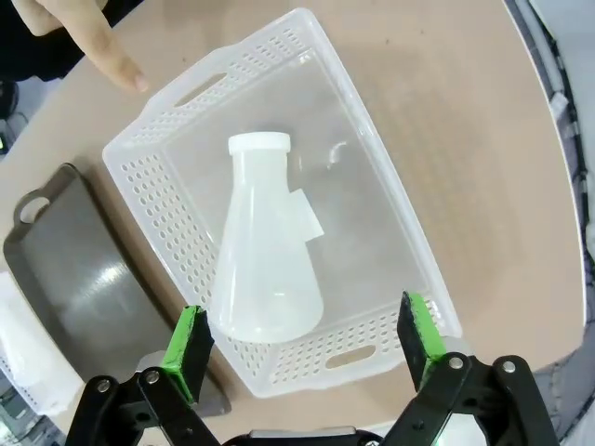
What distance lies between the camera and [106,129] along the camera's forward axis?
33.2 centimetres

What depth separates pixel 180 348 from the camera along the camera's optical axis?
0.106m

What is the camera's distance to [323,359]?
13.31 inches

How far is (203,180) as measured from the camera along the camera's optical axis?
0.330m

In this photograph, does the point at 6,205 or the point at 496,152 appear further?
the point at 6,205

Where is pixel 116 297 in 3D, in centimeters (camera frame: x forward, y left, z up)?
(40.4, 24.3, -8.9)

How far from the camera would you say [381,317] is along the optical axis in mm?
340

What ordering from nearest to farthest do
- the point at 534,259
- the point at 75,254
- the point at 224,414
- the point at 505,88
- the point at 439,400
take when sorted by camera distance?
the point at 439,400 < the point at 505,88 < the point at 534,259 < the point at 75,254 < the point at 224,414

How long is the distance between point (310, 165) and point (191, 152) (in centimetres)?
12.0

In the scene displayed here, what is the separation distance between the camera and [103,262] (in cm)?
38.8

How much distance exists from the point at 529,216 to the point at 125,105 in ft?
1.438

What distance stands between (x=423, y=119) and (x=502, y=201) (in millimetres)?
110

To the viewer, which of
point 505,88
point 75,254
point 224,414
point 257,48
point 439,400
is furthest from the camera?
point 224,414

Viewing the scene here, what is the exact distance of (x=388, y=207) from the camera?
12.00 inches

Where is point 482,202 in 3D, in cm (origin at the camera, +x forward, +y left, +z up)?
(28.6, -17.5, 2.8)

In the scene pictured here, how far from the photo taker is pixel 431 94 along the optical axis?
264mm

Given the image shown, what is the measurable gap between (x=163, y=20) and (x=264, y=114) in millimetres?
155

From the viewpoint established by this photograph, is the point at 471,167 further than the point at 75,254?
No

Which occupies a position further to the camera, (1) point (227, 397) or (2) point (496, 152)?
(1) point (227, 397)

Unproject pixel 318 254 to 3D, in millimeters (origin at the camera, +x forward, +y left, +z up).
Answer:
(332, -21, -22)

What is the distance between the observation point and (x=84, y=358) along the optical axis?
1.539 feet

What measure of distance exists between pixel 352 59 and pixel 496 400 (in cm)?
27.6

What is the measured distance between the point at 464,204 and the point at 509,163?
6.1 cm
